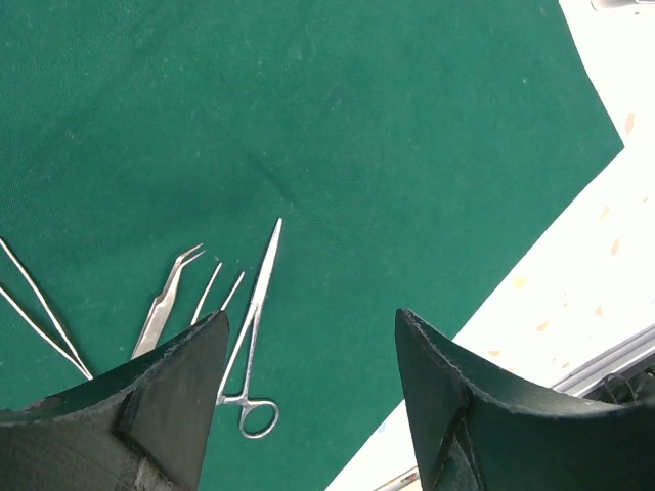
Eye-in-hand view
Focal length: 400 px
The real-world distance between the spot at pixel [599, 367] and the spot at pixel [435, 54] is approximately 40.8 cm.
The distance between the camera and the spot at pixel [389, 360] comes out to 31.1 cm.
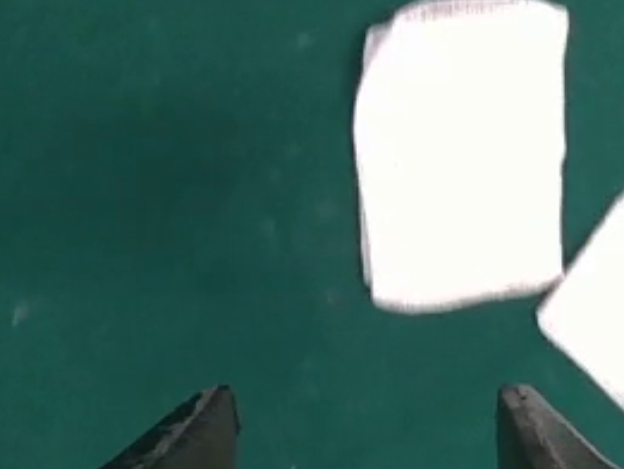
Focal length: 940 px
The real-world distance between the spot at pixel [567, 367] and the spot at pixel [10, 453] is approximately 13.1 cm.
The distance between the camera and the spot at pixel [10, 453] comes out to 20.6 cm.
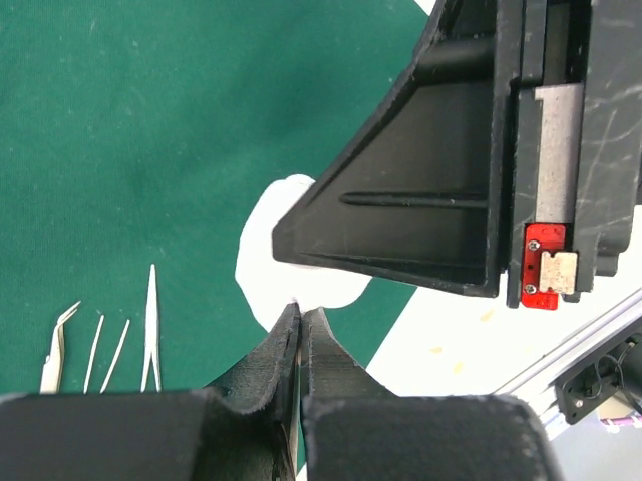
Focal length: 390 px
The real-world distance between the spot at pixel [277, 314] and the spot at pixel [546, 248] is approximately 8.7 cm.
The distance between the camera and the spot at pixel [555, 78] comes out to 8.7 cm.
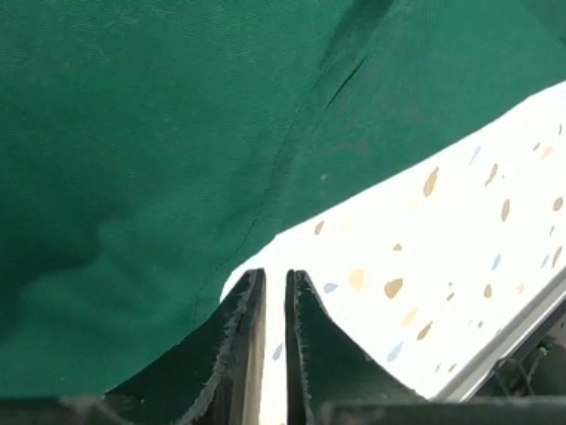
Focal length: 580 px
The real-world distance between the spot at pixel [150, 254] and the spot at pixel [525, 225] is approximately 36.5 cm.
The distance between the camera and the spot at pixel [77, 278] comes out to 16.9 cm.
